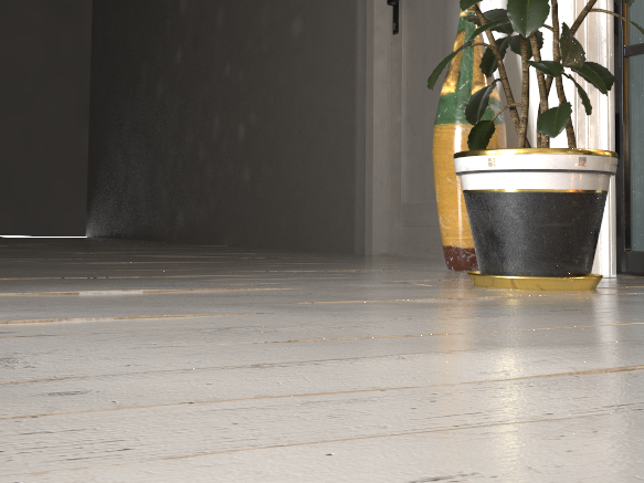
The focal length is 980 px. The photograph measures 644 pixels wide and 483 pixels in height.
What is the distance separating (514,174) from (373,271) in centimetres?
84

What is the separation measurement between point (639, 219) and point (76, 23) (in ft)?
20.8

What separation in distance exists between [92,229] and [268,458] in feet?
25.2

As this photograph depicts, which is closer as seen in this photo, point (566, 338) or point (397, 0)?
point (566, 338)

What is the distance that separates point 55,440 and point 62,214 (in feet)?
25.4

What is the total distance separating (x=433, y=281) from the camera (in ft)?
7.71

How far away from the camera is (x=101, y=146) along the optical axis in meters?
7.80

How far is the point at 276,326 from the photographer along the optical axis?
128cm

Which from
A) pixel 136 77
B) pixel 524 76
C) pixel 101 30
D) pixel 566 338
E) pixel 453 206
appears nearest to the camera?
pixel 566 338

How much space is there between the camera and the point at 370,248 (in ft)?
14.0

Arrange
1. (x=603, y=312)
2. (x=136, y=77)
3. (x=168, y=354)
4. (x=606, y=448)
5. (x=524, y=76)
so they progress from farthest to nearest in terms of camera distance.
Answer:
(x=136, y=77) → (x=524, y=76) → (x=603, y=312) → (x=168, y=354) → (x=606, y=448)

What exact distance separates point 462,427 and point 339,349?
39 cm

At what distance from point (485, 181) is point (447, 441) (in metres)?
1.54

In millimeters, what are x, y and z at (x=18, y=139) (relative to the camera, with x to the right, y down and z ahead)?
(-2485, -829, 7888)

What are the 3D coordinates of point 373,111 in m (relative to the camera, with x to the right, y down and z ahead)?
(0.23, -0.57, 4.25)

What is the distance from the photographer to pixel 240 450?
1.88 feet

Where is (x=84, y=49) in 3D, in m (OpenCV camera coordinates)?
(-2.01, -1.63, 8.13)

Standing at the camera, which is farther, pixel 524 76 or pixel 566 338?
pixel 524 76

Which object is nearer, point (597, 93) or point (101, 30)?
point (597, 93)

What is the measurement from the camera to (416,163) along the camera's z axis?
411cm

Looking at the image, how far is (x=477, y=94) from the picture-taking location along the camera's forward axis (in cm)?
234

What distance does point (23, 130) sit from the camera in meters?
7.91

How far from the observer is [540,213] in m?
2.05
